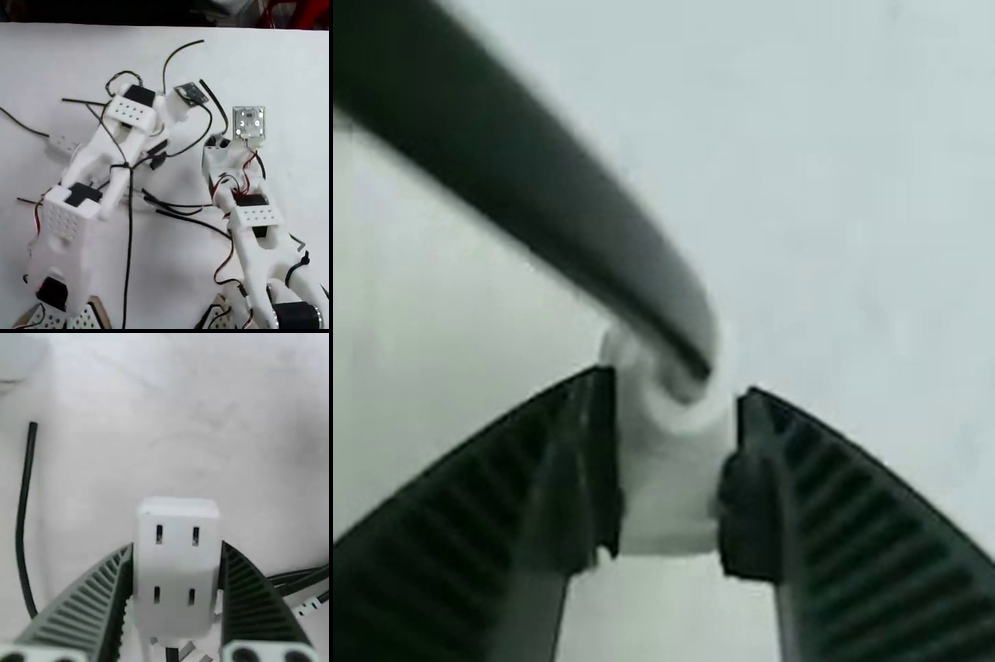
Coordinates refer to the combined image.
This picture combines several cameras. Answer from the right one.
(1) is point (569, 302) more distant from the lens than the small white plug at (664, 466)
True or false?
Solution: True.
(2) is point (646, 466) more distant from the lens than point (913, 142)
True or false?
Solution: False.
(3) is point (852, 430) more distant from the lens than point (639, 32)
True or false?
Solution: False.
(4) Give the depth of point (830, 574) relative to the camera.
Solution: About 0.106m.
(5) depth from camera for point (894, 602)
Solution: About 0.101m.
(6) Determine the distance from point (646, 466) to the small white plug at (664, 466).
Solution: About 0.002m.
